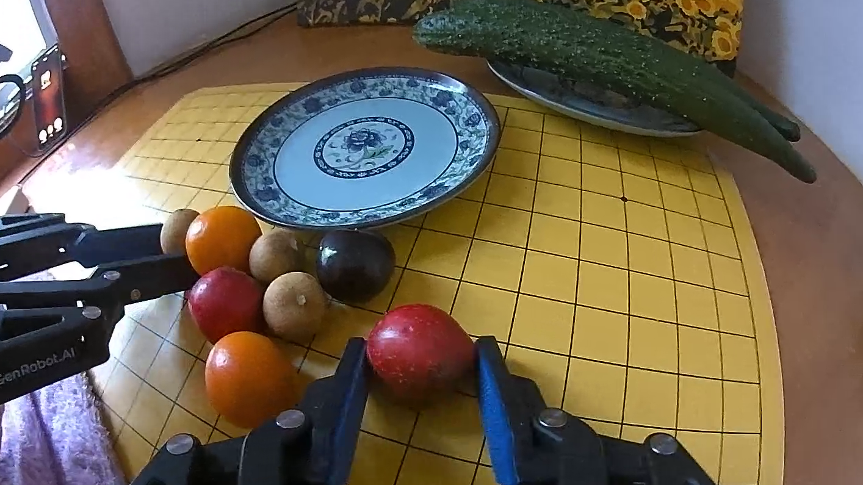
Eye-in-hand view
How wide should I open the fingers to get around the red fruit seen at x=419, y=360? The red fruit seen at x=419, y=360 is roughly 28 mm across.
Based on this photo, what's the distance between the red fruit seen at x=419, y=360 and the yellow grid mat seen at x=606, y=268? The yellow grid mat seen at x=606, y=268 lies at a distance from the red fruit seen at x=419, y=360 of about 96 mm.
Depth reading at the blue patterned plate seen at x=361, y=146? The blue patterned plate seen at x=361, y=146 lies at roughly 203 mm from the camera.
